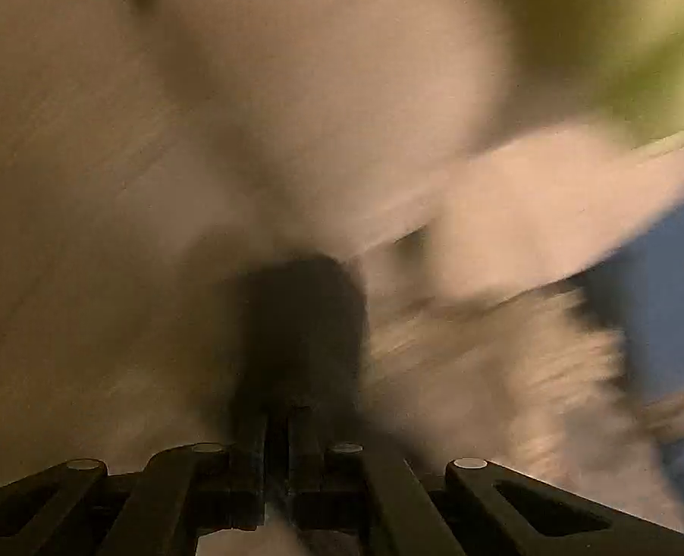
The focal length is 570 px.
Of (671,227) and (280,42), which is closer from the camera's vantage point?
(280,42)

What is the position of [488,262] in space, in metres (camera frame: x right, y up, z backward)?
(0.090, 0.009, -0.337)

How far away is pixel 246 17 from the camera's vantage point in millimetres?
217

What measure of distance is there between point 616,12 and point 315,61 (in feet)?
0.378

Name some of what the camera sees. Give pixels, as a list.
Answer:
- dark hoodie fabric (301, 317)

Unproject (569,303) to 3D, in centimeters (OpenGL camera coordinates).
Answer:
(19.2, -2.1, -44.4)

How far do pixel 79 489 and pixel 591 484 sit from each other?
0.367 meters

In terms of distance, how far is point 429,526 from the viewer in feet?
0.238

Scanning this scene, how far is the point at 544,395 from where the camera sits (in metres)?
0.353

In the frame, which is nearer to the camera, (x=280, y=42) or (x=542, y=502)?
(x=542, y=502)

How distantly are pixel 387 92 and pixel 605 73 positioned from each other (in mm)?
82

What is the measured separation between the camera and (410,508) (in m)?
0.078

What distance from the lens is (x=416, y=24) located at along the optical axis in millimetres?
195

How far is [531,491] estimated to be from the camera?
80mm

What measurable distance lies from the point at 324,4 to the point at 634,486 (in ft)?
1.374

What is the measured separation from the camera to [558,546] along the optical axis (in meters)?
0.065

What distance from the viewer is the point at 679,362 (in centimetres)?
41.4

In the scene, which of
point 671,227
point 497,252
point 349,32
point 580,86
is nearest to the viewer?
point 580,86
